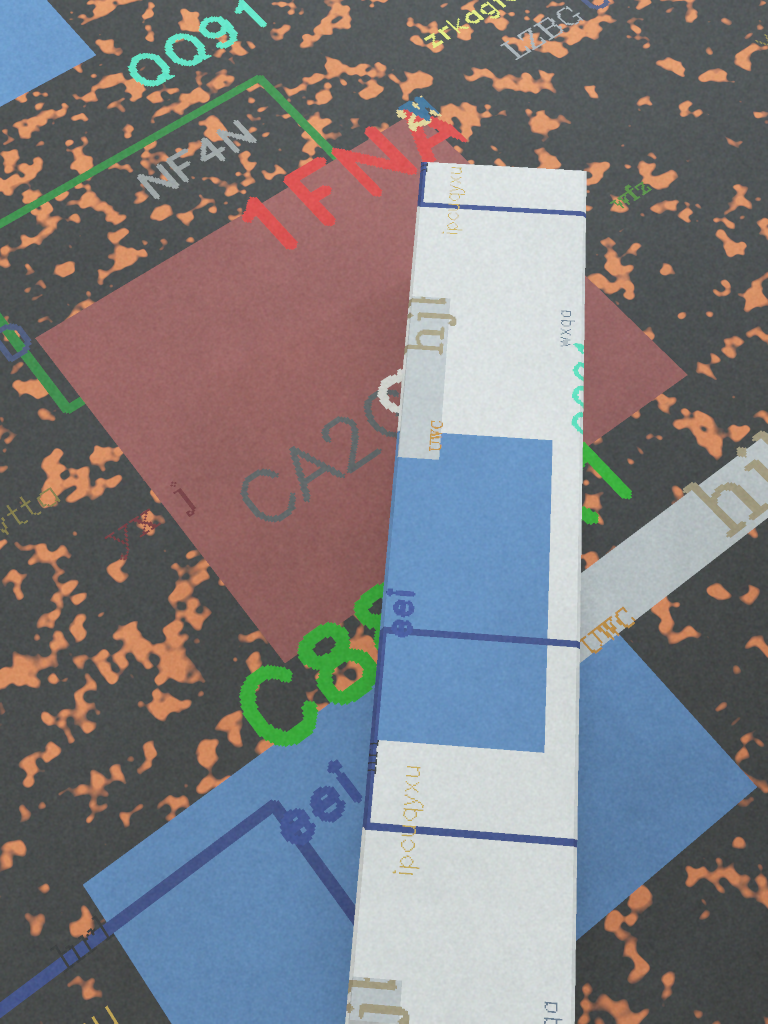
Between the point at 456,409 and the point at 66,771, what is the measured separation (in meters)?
0.125

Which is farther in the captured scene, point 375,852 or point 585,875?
point 585,875

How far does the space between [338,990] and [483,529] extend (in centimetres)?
10.6

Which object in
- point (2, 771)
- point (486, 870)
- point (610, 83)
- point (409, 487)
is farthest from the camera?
point (610, 83)

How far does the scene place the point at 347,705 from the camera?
0.299 m

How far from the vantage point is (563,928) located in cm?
23.1

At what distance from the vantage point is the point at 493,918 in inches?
9.14

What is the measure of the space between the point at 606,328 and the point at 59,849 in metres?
0.197

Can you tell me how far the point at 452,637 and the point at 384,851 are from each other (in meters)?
0.046

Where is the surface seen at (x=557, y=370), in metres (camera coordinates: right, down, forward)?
(0.040, -0.033, 0.284)

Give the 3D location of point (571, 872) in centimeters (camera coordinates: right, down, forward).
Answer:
(3.6, 6.9, 23.6)

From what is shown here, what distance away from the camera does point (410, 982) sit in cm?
22.7

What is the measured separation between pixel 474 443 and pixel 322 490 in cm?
6.1

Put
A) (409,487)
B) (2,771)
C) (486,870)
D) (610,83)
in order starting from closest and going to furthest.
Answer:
(486,870), (409,487), (2,771), (610,83)

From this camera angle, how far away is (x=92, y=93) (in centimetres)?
38.5

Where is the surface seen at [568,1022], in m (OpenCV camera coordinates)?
(0.033, 0.093, 0.224)

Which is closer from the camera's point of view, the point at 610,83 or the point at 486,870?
the point at 486,870

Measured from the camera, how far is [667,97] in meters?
0.382

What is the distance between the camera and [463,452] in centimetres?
27.5

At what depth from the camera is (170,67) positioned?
0.389 metres

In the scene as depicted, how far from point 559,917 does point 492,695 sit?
1.75 inches

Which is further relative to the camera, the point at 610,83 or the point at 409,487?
the point at 610,83

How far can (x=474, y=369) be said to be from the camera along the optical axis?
0.285 meters
